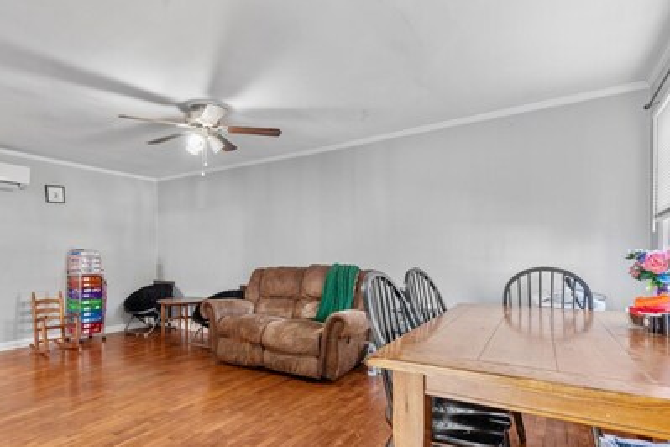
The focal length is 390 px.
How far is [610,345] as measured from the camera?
4.85 feet

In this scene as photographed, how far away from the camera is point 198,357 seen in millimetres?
4066

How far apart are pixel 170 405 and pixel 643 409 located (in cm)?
270

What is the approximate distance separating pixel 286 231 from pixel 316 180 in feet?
2.49

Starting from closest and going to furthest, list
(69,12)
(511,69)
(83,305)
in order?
(69,12) < (511,69) < (83,305)

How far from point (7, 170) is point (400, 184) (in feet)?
14.7

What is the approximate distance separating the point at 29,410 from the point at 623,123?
195 inches

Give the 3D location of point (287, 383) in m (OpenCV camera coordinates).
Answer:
(-0.43, 1.42, 3.27)

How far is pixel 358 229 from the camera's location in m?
4.60

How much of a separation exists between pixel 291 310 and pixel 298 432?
1.92 m

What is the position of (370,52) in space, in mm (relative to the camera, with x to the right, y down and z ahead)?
(197, -1077, 2748)

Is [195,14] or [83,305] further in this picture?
[83,305]

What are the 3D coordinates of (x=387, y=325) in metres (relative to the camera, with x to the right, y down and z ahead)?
(0.23, 0.49, 1.84)

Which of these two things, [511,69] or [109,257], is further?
[109,257]

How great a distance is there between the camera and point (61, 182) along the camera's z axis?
497cm

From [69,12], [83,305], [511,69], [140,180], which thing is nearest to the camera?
[69,12]

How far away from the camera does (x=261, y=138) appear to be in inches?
175

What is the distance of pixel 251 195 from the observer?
542 cm

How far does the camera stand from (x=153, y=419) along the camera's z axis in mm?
2365

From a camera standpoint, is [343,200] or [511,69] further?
[343,200]

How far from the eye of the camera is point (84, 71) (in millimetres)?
2719

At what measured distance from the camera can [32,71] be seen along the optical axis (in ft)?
8.80

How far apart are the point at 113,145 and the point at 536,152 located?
440 cm
